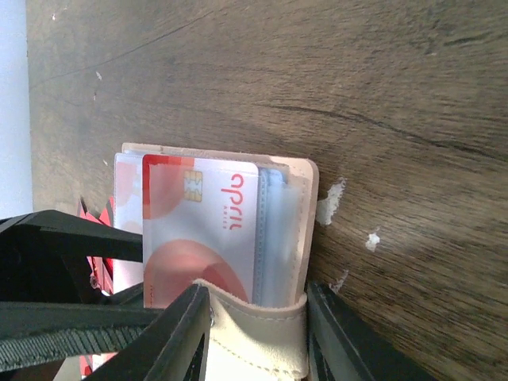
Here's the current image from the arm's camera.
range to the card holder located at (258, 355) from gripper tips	0.7 inches
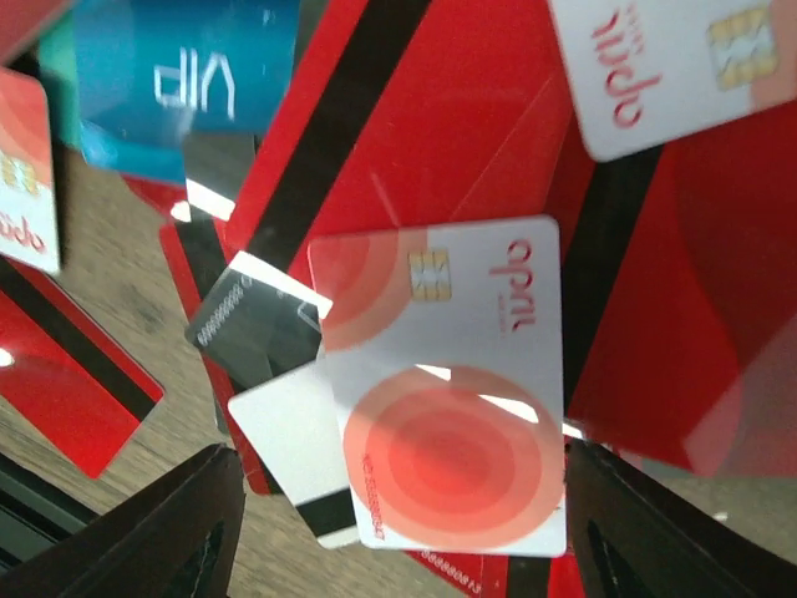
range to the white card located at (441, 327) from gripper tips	1.3 inches
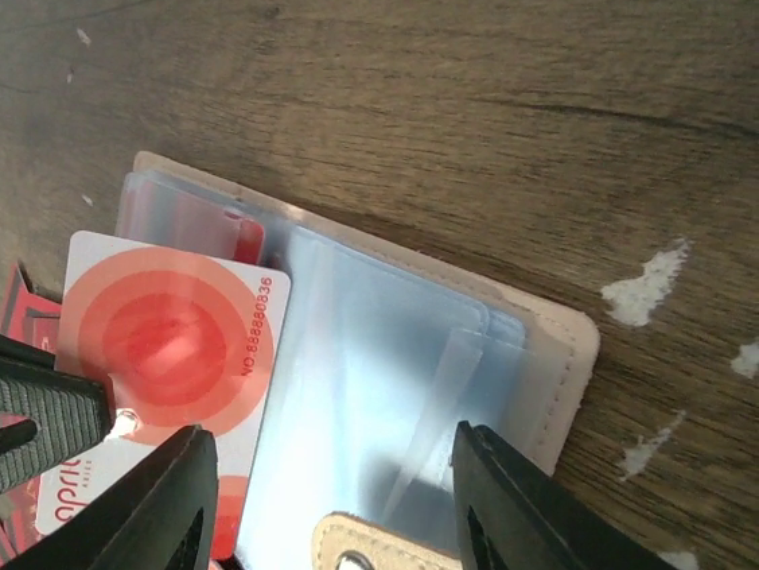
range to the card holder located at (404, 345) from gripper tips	1.1 inches
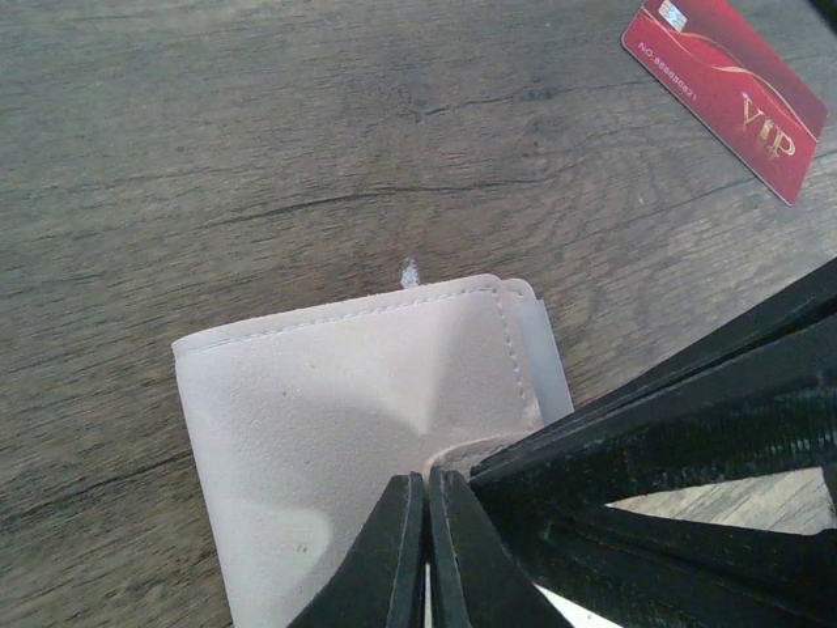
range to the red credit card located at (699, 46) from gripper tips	7.1 inches
